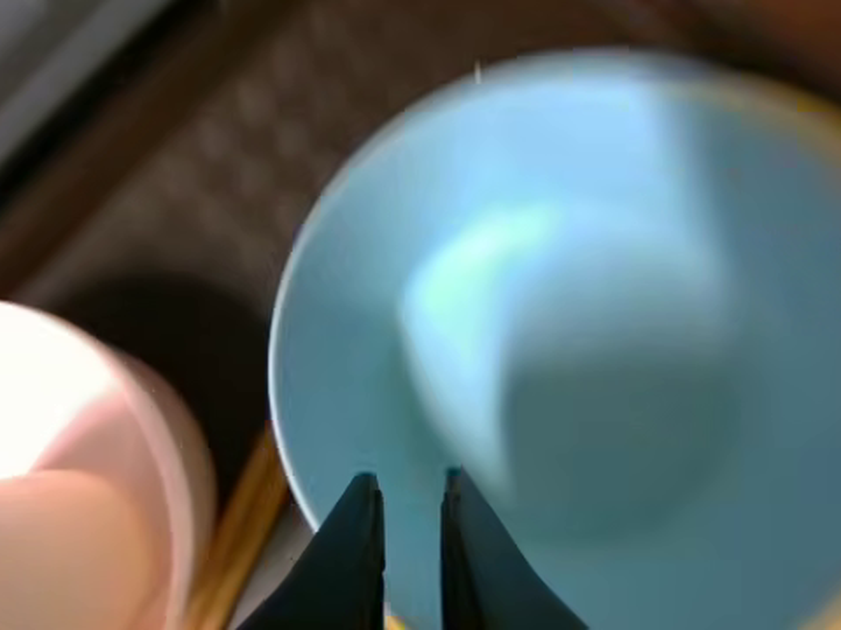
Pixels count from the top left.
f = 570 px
Question: What is the forward (approach-axis) distance from the jaw tips to the light-blue bowl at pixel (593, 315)?
a) 17 cm b) 36 cm c) 77 cm d) 8 cm
Answer: d) 8 cm

Question: The light-blue bowl is on the left or the right of the end effector?
a) left b) right
Answer: b) right

